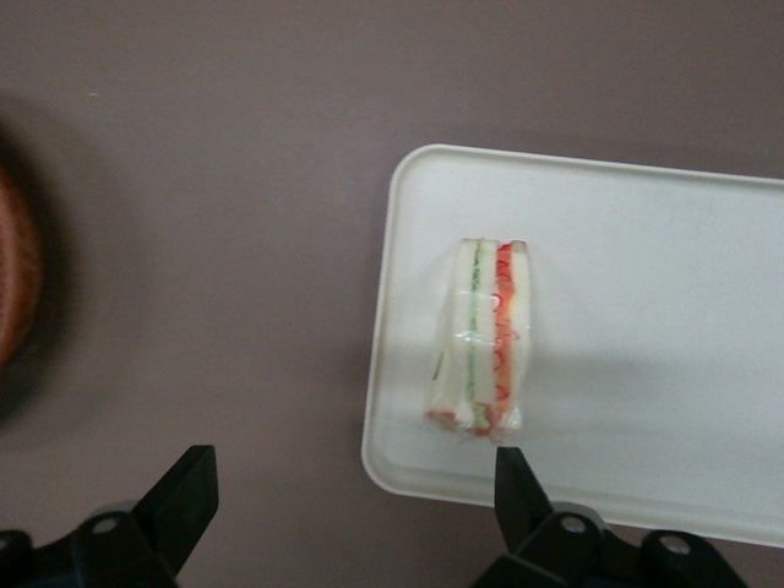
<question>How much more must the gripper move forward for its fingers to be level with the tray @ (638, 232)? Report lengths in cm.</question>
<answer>19.3 cm</answer>
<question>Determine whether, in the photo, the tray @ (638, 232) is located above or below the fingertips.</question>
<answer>above</answer>
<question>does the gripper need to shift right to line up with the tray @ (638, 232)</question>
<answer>yes</answer>
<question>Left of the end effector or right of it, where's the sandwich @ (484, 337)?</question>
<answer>right</answer>
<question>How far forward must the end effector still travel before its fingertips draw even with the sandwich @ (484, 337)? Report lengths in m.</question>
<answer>0.133 m</answer>
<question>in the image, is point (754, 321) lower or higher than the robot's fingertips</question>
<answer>higher</answer>
